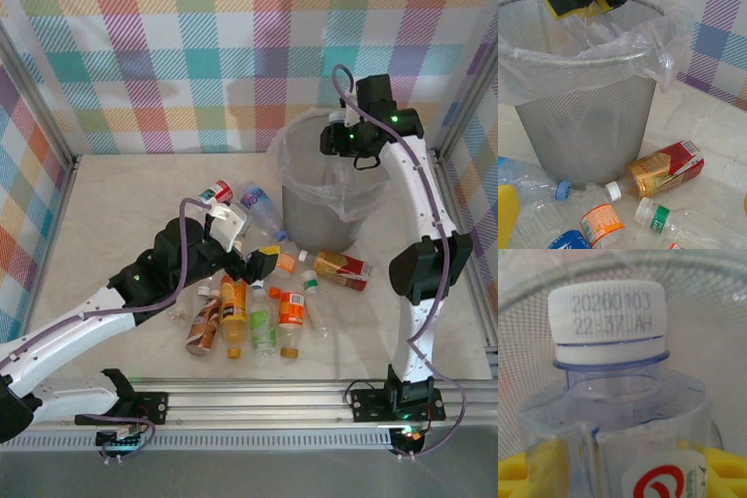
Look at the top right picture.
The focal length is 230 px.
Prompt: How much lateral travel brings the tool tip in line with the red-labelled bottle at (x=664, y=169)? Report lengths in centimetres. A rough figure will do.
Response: About 6 cm right.

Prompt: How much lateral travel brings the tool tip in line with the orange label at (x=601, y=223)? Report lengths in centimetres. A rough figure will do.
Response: About 4 cm left.

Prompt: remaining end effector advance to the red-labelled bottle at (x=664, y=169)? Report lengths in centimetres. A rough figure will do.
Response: 24 cm forward.

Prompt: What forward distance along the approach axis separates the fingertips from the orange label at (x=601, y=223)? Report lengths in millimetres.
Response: The orange label at (x=601, y=223) is 147 mm ahead.

